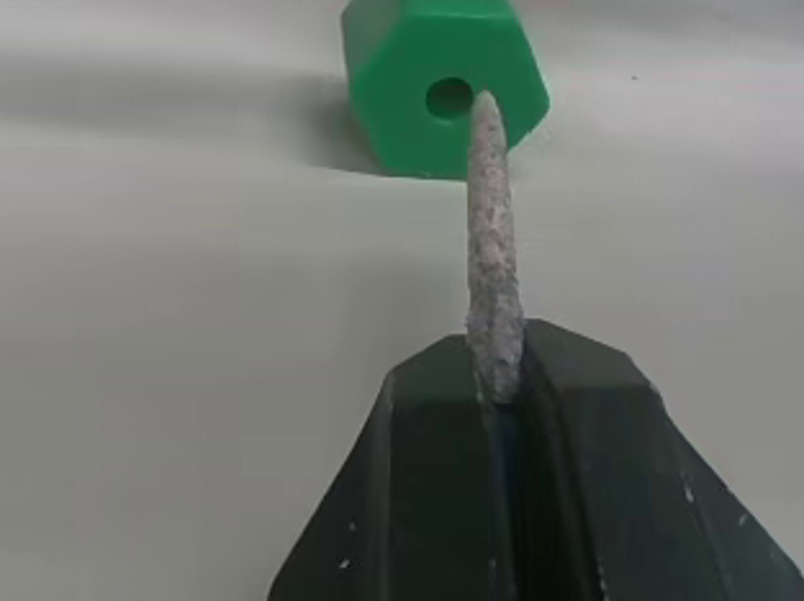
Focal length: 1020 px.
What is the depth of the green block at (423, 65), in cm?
15.4
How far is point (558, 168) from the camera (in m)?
0.175
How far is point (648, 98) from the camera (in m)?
0.203
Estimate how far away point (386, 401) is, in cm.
7.7
